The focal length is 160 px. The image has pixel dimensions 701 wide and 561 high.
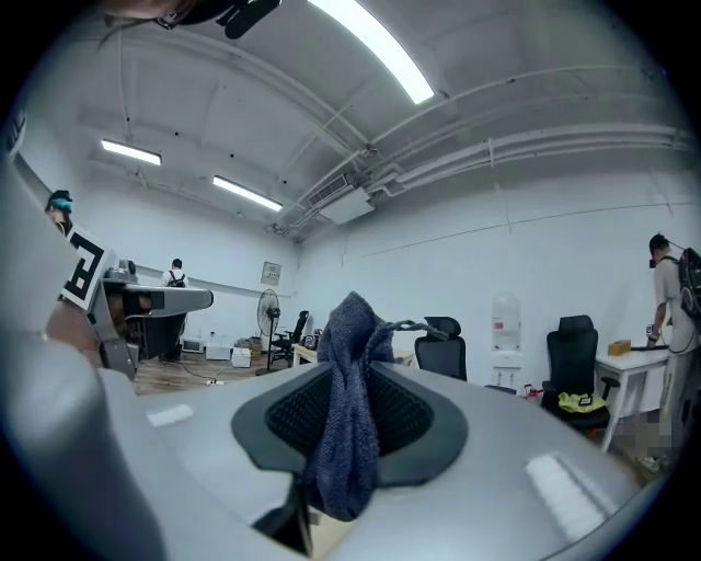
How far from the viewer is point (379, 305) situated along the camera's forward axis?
2.445 meters

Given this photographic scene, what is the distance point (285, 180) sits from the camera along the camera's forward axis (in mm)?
2731

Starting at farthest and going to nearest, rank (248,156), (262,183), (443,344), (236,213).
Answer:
1. (236,213)
2. (262,183)
3. (248,156)
4. (443,344)

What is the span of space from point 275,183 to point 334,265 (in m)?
1.984

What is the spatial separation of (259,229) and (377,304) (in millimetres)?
3387

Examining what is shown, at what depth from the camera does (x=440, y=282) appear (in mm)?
1876

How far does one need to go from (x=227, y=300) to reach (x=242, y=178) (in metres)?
2.598

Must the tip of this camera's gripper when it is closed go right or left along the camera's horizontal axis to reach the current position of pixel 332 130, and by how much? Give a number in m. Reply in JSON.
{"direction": "left", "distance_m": 0.247}

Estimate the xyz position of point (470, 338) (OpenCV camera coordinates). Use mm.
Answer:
(1294, 634, 1507)

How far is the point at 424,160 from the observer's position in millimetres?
2080

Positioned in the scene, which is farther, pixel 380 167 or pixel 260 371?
pixel 260 371

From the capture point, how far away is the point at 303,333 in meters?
3.663

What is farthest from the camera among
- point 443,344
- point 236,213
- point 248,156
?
point 236,213

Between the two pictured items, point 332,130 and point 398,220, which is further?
point 398,220

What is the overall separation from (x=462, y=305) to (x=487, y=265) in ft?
1.717

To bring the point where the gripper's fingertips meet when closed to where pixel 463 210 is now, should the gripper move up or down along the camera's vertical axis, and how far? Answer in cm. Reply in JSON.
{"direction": "up", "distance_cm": 92.8}

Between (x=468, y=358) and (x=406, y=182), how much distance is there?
2.220 m

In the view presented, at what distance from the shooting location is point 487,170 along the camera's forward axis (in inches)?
61.58

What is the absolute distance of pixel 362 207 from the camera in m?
2.623

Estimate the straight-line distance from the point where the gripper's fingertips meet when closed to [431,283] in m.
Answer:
2.119

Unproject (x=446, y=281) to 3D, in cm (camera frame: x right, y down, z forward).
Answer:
(114.9, 1.8, 182.9)

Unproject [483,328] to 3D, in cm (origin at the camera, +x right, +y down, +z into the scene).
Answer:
(139.9, 51.3, 143.2)

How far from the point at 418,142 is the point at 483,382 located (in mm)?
2935

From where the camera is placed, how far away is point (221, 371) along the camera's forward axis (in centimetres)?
206.8

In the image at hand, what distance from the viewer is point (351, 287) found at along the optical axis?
9.614 feet

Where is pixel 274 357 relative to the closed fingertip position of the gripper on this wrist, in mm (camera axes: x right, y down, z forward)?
(-1678, 1673, 3154)

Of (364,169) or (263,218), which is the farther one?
(263,218)
